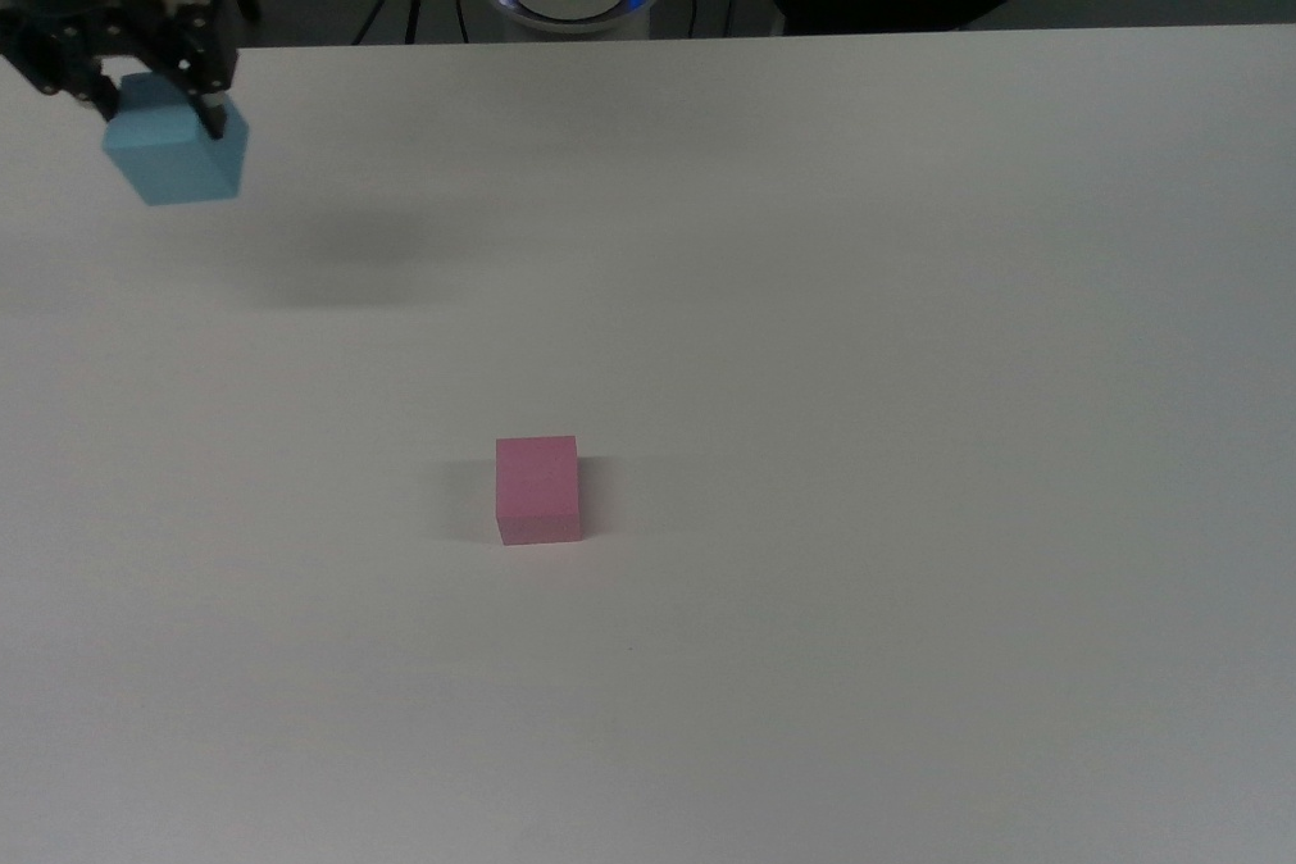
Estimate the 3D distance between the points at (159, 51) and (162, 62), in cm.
1.7
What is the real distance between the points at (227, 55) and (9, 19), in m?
0.116
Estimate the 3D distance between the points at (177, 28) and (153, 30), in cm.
3.1
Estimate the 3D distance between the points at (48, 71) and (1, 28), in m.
0.036
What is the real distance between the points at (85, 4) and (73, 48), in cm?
5.9
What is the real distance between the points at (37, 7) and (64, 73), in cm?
7.6
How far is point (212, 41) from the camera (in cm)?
65.1
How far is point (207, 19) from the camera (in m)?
0.638
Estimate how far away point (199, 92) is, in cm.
68.9
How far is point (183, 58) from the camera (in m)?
0.690
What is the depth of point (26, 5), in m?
0.602
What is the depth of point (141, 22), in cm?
64.1
